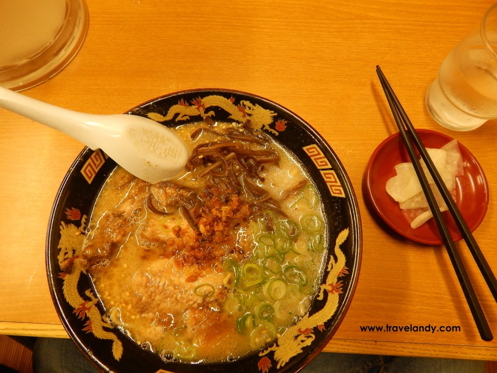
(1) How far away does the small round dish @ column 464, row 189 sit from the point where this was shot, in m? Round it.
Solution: That's 0.28m.
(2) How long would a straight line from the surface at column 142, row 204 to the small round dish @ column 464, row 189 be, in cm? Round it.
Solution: Around 26cm.
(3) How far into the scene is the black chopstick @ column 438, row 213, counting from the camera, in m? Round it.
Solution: The camera is 0.25m from the black chopstick @ column 438, row 213.
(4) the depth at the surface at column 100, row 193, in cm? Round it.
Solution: Approximately 29cm.
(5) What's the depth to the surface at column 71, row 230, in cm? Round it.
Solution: Maybe 26cm.
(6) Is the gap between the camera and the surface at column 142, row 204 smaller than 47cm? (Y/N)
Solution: Y
